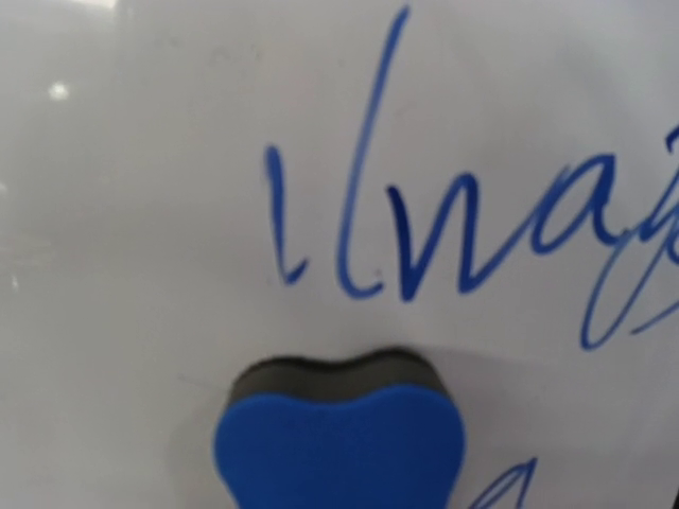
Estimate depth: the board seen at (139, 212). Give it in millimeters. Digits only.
85
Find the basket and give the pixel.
basket not found
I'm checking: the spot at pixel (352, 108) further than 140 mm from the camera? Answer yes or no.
no
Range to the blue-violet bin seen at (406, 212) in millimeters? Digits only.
not visible
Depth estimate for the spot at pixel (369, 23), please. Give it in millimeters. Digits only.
80
